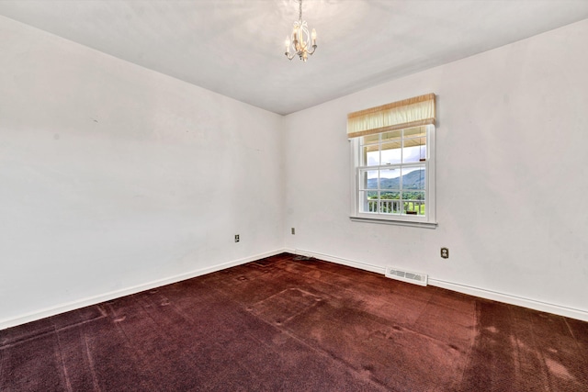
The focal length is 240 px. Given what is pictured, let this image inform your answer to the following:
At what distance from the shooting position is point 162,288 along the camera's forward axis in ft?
9.21

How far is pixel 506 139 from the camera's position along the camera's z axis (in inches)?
93.9

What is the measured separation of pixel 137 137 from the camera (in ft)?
8.86

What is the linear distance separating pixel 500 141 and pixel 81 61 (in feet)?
13.8

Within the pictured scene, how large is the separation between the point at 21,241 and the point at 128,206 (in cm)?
82

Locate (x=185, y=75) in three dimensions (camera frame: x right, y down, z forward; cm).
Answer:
(-132, -146, 292)

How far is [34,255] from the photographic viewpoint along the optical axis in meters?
2.13

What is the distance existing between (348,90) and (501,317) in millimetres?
3026

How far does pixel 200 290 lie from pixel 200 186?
1322mm

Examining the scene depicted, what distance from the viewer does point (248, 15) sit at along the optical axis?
1.94 metres

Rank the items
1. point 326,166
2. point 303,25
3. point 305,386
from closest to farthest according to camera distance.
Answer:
point 305,386 → point 303,25 → point 326,166

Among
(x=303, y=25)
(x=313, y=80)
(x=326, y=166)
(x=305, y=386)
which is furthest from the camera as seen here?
(x=326, y=166)

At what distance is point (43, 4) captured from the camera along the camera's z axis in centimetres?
184

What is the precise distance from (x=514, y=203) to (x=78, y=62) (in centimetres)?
445

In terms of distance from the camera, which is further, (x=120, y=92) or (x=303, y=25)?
(x=120, y=92)

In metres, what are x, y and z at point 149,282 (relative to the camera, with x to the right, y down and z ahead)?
(-1.67, 1.00, 2.78)

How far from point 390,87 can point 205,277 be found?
3.45 meters

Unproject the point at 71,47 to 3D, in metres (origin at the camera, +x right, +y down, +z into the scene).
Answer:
(-2.12, -1.41, 2.29)

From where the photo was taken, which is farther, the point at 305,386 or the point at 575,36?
the point at 575,36

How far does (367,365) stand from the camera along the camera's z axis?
1556 millimetres

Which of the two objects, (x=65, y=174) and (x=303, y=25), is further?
(x=65, y=174)

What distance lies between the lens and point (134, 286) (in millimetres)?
2672

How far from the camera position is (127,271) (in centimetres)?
263
